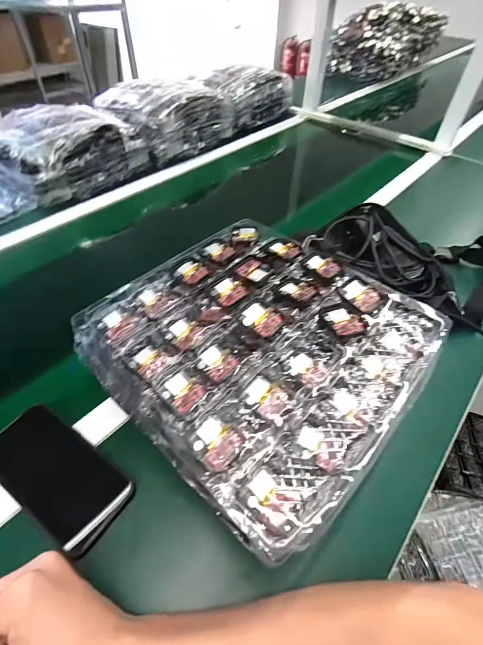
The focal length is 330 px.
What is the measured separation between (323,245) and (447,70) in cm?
194.0

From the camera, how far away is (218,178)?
1.004 metres

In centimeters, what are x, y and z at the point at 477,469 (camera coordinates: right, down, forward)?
(72.5, 45.1, 101.6)

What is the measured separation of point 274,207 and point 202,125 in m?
0.840

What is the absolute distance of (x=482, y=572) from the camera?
2.785ft

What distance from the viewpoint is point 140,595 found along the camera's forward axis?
0.299 meters

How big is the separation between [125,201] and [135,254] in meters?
0.132

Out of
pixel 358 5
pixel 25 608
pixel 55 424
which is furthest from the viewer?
pixel 358 5

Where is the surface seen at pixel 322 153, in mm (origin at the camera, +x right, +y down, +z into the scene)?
(294, -612, 1205)

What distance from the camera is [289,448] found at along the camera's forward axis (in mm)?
260

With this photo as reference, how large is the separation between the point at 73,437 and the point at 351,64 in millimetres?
1737

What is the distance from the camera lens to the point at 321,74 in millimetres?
1063

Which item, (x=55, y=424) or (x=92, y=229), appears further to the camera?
(x=92, y=229)

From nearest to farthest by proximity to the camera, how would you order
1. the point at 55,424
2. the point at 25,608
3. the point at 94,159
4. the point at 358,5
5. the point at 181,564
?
the point at 25,608 → the point at 181,564 → the point at 55,424 → the point at 94,159 → the point at 358,5

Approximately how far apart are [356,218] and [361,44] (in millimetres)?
1334

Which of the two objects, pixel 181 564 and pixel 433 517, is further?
pixel 433 517

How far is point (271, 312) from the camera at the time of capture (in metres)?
0.333

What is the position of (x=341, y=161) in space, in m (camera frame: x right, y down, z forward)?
(0.362, -0.582, 1.200)

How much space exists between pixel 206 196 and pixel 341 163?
55.9cm

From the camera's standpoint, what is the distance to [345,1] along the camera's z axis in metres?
1.368

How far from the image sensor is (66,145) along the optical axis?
2.165 feet

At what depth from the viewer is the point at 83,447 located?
14.14 inches
